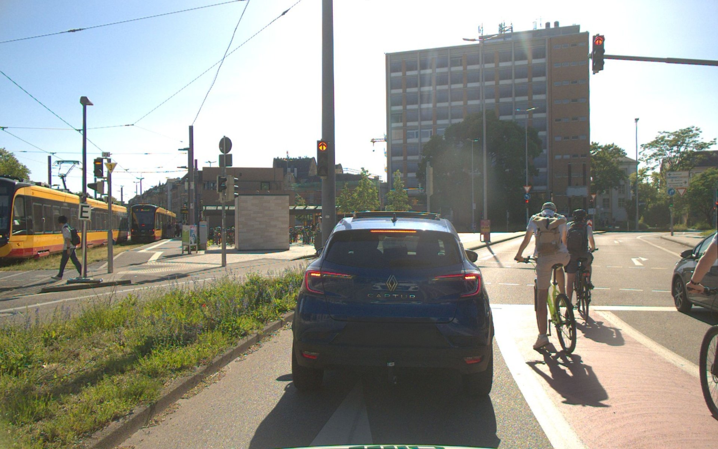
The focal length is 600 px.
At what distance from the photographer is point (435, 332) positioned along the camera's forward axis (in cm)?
491

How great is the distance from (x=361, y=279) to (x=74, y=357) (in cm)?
316

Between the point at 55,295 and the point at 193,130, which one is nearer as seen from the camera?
the point at 55,295

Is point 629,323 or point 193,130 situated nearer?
point 629,323

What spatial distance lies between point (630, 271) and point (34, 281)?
1774 centimetres

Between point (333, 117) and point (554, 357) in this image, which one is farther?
point (333, 117)

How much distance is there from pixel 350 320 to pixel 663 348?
186 inches

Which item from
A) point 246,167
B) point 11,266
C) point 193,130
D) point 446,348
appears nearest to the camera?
point 446,348

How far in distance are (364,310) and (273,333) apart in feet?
11.1

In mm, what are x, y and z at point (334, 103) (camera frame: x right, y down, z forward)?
(-729, -2650, 14343)

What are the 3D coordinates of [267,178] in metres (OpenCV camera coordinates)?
(-11.23, -4.70, 69.92)

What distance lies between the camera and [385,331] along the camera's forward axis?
4947 millimetres

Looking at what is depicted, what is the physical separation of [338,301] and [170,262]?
2010cm

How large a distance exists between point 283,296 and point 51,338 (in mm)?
4092

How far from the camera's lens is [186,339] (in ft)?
22.5

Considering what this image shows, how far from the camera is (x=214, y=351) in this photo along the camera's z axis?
6.31m

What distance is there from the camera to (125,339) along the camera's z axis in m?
6.88

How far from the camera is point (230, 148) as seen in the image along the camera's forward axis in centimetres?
2226

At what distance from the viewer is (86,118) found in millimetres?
15911

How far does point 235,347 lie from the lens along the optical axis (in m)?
6.79

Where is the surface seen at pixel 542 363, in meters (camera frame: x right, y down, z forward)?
(1.95, 1.49, 6.65)

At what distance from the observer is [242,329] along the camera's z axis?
750cm

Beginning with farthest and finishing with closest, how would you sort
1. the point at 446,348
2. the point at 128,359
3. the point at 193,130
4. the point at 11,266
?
the point at 193,130, the point at 11,266, the point at 128,359, the point at 446,348
